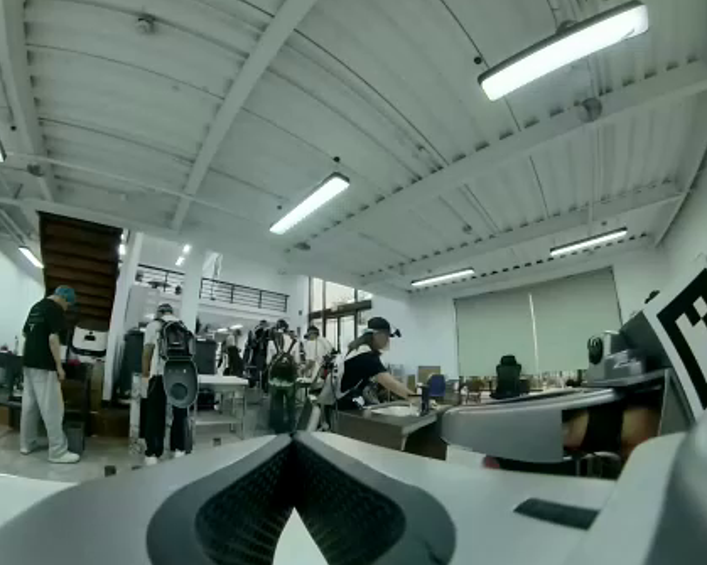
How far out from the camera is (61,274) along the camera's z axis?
2336 millimetres

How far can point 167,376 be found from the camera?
1.706m

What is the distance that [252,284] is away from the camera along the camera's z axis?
4721mm

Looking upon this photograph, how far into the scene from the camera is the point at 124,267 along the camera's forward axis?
2512 mm

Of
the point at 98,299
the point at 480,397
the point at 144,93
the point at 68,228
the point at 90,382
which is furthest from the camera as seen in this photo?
the point at 480,397

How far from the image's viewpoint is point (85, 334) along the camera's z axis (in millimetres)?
2252

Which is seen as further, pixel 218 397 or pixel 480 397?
pixel 480 397

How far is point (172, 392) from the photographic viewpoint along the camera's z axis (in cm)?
171.1

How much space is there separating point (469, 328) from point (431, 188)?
4032mm

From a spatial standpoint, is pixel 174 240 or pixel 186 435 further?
pixel 174 240

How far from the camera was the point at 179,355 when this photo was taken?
1.831 meters

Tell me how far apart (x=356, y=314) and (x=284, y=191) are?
3.231 metres

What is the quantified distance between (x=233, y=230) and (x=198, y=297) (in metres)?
1.093

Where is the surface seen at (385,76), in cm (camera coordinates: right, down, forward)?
(27.5, -140.4, 153.0)

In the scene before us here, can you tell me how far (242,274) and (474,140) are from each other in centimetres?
420.5

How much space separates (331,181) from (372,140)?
1.651ft

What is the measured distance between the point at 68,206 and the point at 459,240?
540.0cm

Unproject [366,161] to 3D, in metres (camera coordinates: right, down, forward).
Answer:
(0.154, -1.143, 2.330)

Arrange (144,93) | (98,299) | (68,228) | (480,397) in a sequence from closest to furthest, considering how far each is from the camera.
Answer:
1. (144,93)
2. (68,228)
3. (98,299)
4. (480,397)

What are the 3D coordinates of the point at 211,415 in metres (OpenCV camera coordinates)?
(-1.778, 1.740, 2.682)

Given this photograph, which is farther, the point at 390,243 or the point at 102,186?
the point at 390,243

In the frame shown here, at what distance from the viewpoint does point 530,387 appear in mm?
4631

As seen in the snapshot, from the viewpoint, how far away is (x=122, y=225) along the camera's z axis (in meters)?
2.359
